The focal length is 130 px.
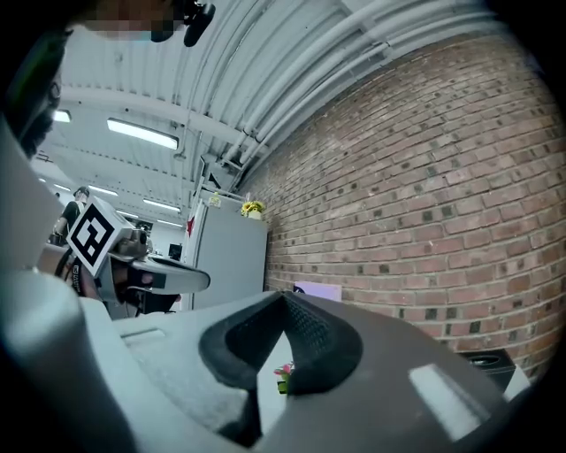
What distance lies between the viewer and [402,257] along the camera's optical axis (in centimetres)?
40.8

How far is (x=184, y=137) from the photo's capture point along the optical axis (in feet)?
4.866

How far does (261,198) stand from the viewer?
1507 mm

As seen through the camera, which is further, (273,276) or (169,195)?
(169,195)

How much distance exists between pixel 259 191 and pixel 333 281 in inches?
52.23

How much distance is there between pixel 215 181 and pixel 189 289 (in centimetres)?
222.4

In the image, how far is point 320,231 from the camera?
763mm

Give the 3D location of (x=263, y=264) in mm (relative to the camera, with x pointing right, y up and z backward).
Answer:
(-159, -318, -1011)

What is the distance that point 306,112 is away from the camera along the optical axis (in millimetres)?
1112

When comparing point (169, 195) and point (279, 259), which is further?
point (169, 195)

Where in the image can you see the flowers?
(283, 372)

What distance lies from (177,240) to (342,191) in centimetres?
535.0

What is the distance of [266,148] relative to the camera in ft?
5.854

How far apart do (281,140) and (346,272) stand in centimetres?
157.0

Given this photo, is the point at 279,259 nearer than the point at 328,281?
No

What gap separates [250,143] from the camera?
5.328ft

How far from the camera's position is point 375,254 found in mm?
498

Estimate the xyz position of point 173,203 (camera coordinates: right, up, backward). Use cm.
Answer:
(-379.2, 73.2, -383.4)
